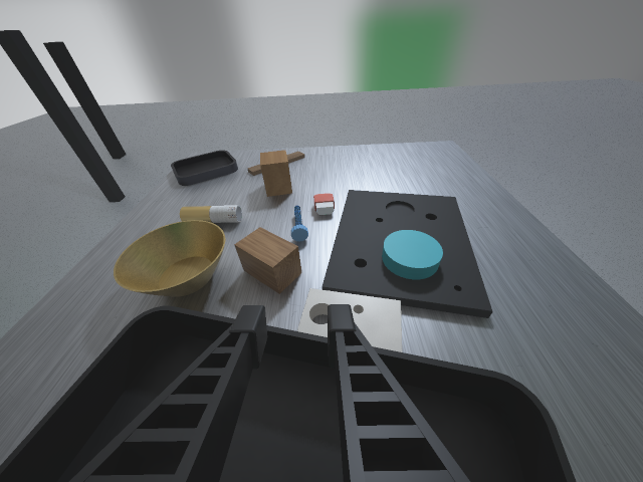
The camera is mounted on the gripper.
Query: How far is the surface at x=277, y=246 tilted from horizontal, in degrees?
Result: 0°
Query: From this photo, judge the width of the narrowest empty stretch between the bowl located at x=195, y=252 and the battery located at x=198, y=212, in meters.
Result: 0.042 m
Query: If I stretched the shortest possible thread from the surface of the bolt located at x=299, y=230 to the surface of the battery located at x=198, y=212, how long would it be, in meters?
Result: 0.067 m
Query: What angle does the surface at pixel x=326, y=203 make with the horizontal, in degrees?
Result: 9°
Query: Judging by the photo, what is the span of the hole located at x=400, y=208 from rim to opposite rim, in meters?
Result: 0.034 m
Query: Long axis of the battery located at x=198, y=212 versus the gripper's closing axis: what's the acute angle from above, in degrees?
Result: 2°
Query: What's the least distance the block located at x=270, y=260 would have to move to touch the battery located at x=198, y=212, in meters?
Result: 0.066 m
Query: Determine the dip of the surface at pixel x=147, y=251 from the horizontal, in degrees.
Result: 59°
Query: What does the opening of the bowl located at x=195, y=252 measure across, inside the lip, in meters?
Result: 0.090 m
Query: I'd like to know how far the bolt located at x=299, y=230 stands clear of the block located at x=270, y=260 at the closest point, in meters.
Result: 0.028 m
